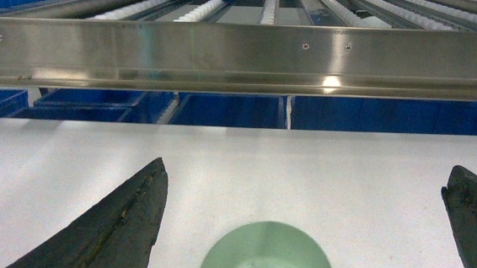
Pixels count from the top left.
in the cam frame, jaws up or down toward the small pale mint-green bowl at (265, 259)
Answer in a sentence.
Seen from the hand camera, aiming at the small pale mint-green bowl at (265, 259) calls for a shift down.

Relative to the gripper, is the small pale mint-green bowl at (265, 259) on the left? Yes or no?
yes

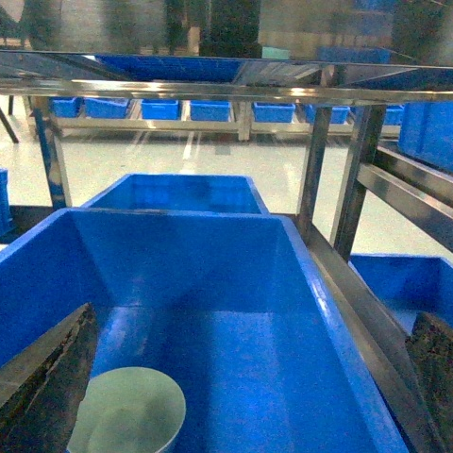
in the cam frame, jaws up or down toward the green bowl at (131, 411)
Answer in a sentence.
Seen from the hand camera, aiming at the green bowl at (131, 411) calls for a shift down.

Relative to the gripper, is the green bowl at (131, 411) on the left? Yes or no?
yes

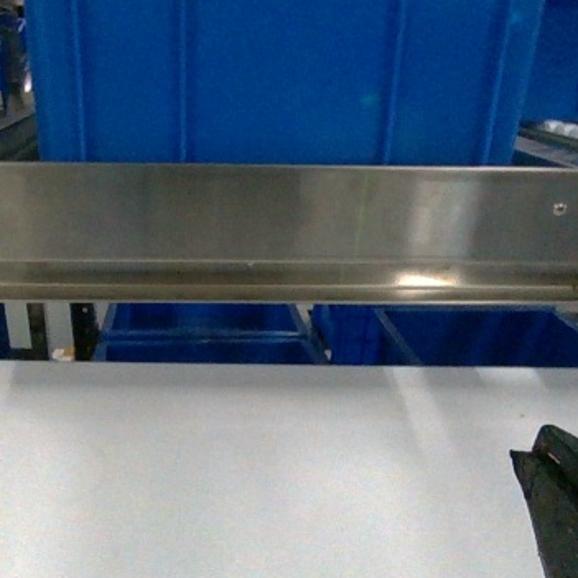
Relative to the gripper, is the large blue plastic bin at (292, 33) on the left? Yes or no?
no

